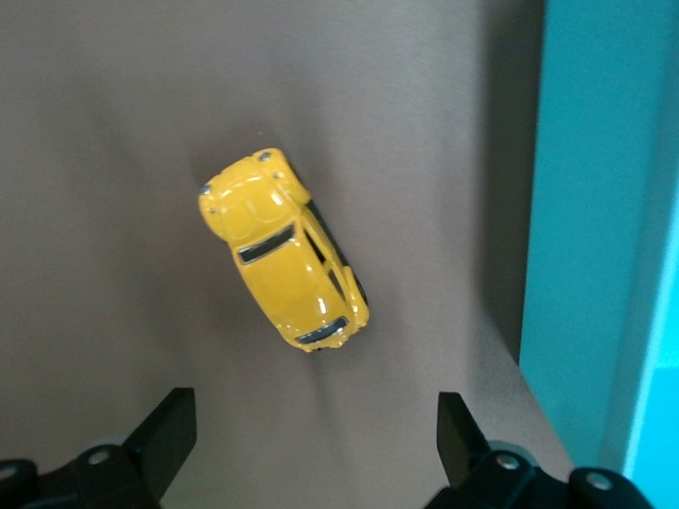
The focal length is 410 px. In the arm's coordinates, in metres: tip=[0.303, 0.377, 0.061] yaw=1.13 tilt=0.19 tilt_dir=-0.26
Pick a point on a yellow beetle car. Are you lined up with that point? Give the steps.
Yellow beetle car: pixel (256, 206)
Going straight down, the gripper lands at: (319, 335)
Offset right in the picture ≈ -0.026 m
Offset up in the picture ≈ 0.077 m
Picture right, in the arm's axes = (cos(yaw), sin(yaw)) = (cos(1.13), sin(1.13)) = (0.427, 0.904)
Picture up, in the arm's axes = (-sin(yaw), cos(yaw)) = (-0.904, 0.427)
Move = offset right × picture right + offset up × picture up = -0.026 × (0.427, 0.904) + 0.077 × (-0.904, 0.427) = (-0.081, 0.009) m
Goal = tip + move = (0.303, 0.377) + (-0.081, 0.009) = (0.222, 0.386) m
Length of the move = √((-0.081)² + 0.009²) = 0.081 m
Lined up (within 0.02 m)? 0.081 ≥ 0.02, so no
